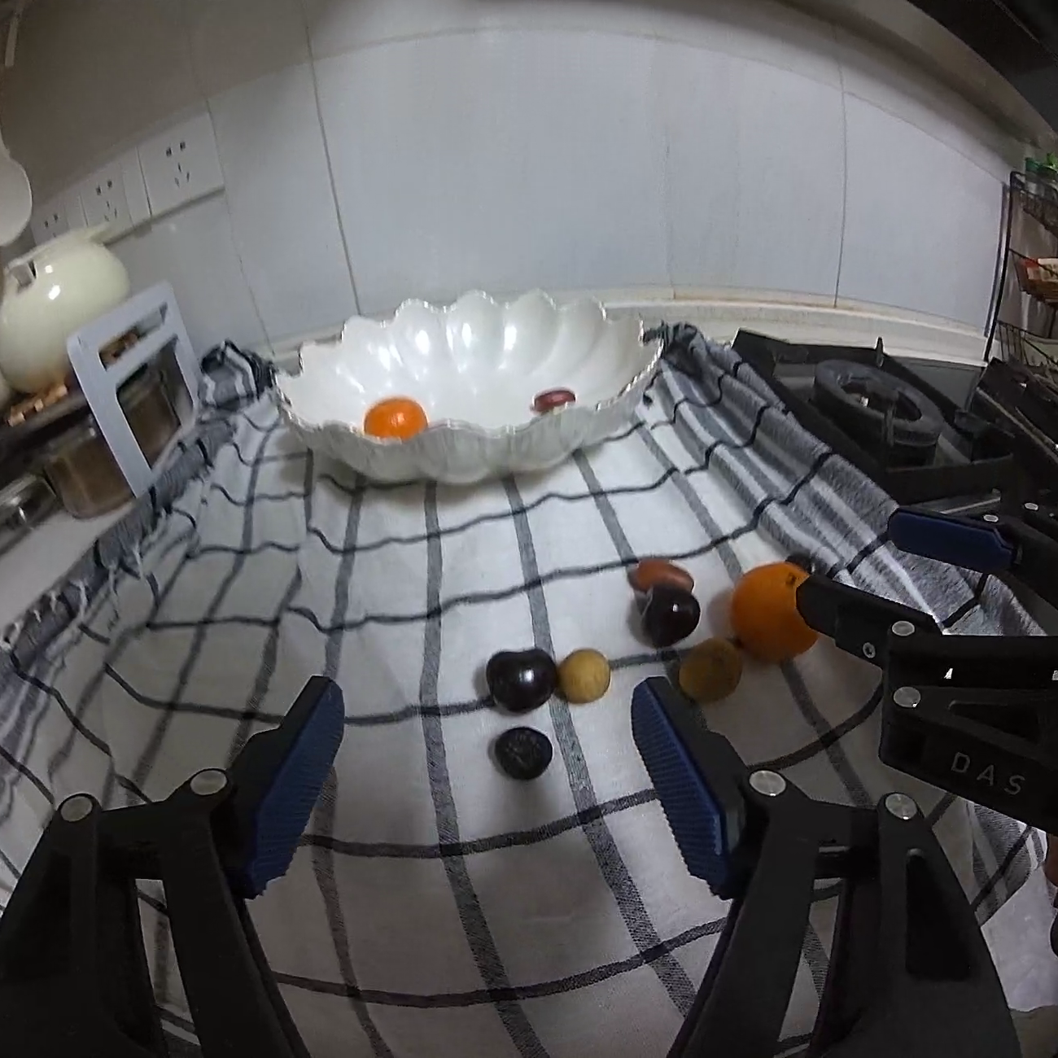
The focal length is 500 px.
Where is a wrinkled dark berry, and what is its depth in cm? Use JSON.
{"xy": [523, 754], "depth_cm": 17.9}
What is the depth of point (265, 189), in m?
0.36
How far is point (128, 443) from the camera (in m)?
0.32
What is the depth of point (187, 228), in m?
0.36
